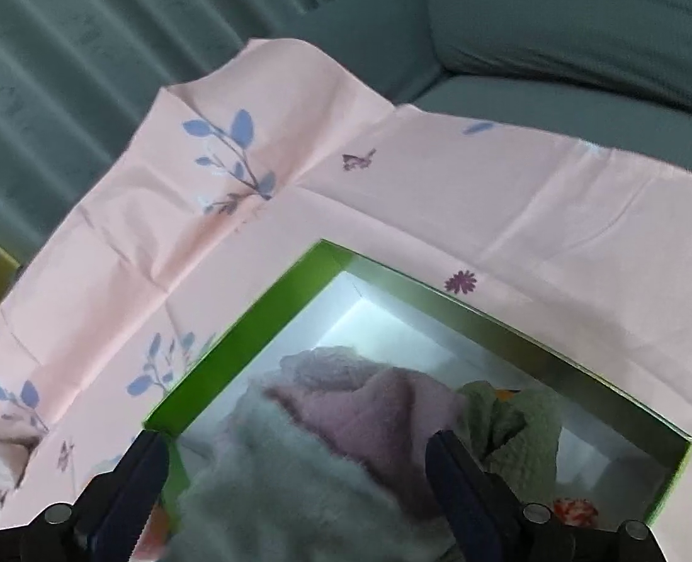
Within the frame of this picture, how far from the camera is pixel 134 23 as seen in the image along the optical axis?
0.722 meters

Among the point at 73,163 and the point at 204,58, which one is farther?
the point at 204,58

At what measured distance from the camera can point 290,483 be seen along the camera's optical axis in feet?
0.410

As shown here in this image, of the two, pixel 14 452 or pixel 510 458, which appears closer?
pixel 510 458

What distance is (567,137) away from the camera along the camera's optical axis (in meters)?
0.358

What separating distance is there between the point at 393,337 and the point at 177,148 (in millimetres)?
441

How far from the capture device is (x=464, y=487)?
8.1cm

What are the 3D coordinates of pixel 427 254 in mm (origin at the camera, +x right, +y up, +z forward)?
(70, 23, 330)

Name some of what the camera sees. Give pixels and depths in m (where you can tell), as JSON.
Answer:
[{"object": "green-rimmed cardboard box", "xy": [232, 340], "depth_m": 0.268}, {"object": "mauve knitted cloth", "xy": [365, 410]}]

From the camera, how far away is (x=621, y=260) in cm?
23.4

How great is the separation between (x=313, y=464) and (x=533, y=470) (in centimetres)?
8.0

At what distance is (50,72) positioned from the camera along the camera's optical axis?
0.650 m

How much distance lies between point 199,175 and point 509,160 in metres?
0.413

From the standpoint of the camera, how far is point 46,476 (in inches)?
15.40

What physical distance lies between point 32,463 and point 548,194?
80.6cm

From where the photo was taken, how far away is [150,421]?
246 millimetres

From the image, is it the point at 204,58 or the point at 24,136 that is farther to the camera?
the point at 204,58

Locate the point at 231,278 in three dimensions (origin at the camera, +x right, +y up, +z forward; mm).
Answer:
(-136, 4, 451)
